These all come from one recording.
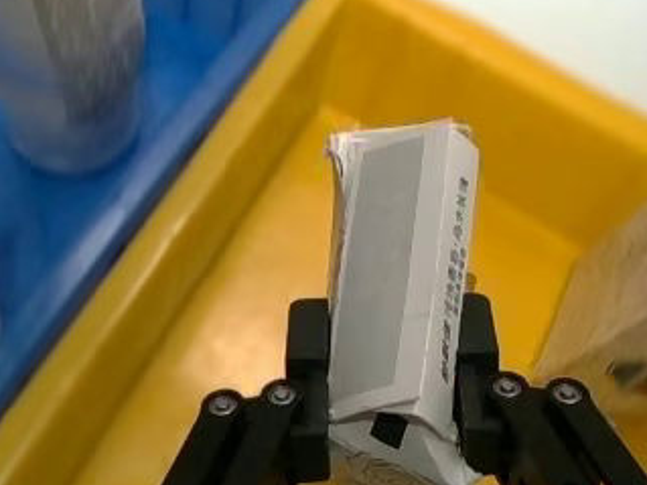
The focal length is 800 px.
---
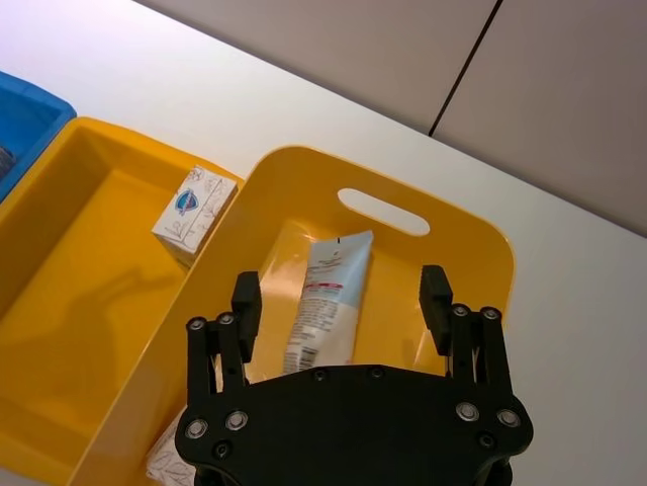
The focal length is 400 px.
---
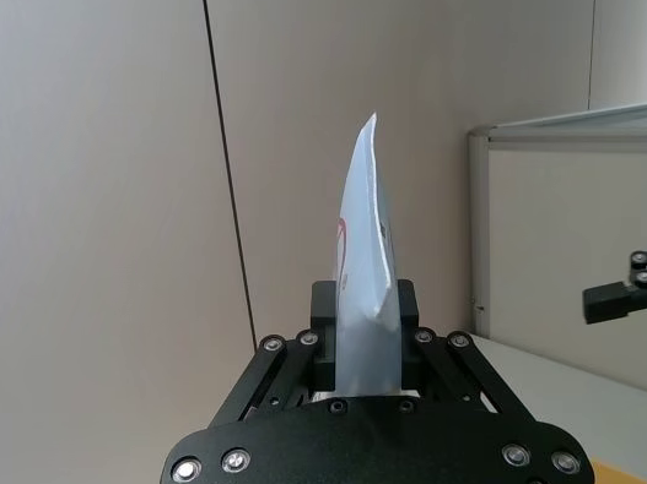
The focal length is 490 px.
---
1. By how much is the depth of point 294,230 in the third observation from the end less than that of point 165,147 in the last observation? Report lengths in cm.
14.8
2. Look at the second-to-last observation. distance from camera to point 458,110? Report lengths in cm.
39.3
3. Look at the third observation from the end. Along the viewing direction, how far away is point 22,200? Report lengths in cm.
27.9
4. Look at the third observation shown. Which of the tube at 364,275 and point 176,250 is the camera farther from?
point 176,250
